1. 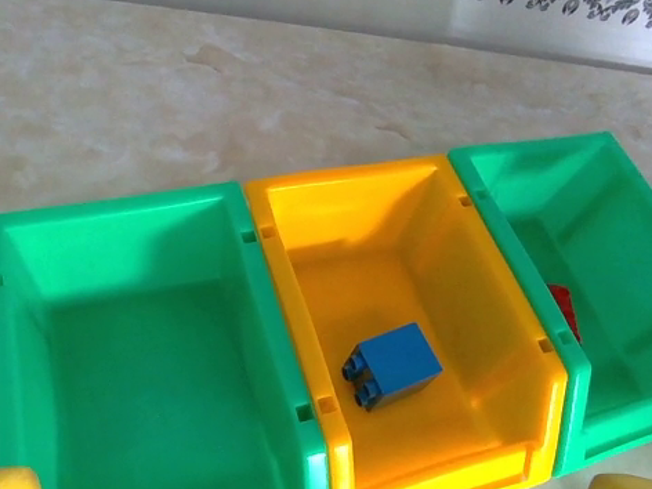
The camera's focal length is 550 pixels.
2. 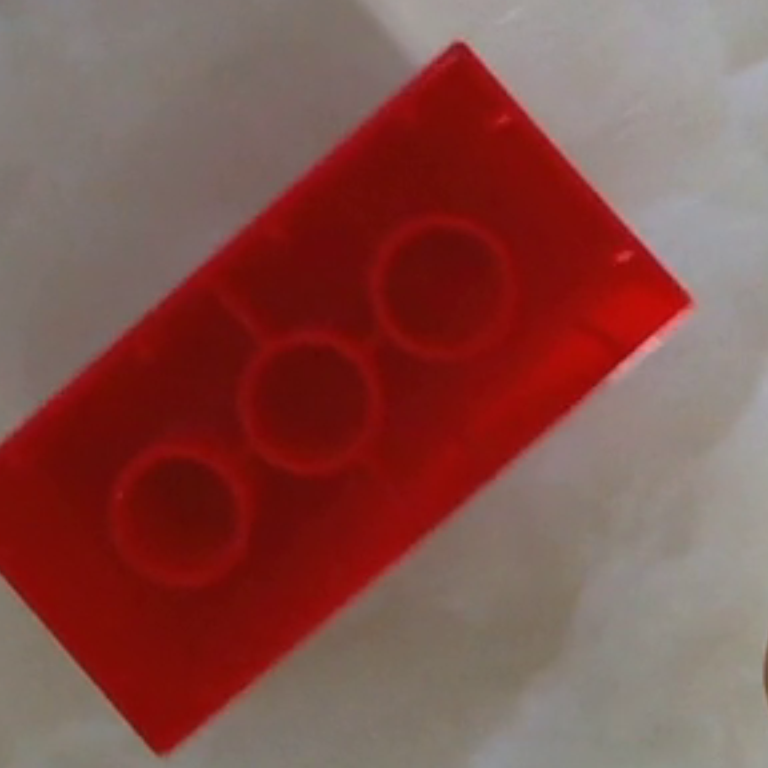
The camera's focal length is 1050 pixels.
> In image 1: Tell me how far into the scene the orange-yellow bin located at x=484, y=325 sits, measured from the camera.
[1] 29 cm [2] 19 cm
[1] 29 cm
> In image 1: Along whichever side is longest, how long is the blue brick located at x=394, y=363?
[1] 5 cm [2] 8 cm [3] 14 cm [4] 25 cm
[1] 5 cm
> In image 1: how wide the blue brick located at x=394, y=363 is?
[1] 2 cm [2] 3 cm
[2] 3 cm
